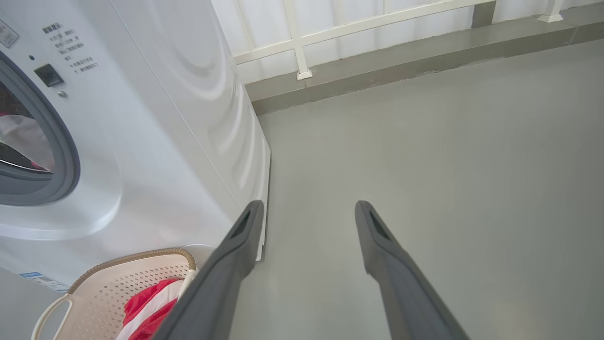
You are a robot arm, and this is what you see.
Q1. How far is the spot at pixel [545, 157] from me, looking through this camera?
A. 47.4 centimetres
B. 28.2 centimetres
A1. A

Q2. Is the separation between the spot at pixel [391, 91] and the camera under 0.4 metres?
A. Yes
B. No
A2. B

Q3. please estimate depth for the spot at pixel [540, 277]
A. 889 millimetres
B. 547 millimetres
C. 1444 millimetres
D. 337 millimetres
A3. D

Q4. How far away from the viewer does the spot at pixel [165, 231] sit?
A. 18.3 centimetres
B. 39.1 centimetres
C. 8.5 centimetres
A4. B

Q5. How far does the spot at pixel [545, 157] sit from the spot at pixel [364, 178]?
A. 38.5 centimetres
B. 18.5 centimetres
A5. A

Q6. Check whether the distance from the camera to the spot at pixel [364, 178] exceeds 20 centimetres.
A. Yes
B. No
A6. A

